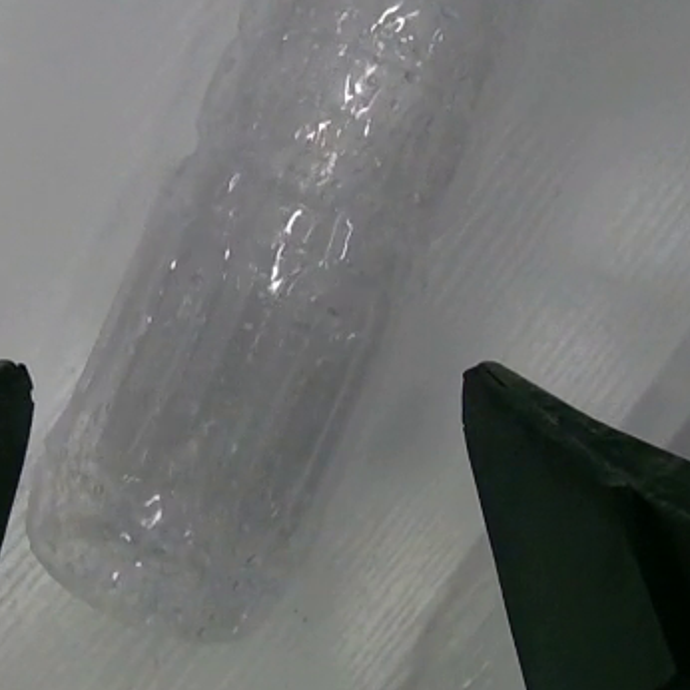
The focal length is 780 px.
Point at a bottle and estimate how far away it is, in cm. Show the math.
Position in the image: (188, 449)
Endpoints: (194, 152), (420, 252)
Apparent size = √((420 - 194)² + (252 - 152)²) = 247 px
Actual size ≈ 6.5 cm
Distance = focal length · actual size / apparent size = 780 · 6.5 / 247 = 20.5 cm
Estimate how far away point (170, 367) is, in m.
0.21
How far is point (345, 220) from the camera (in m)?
0.20
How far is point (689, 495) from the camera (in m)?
0.08
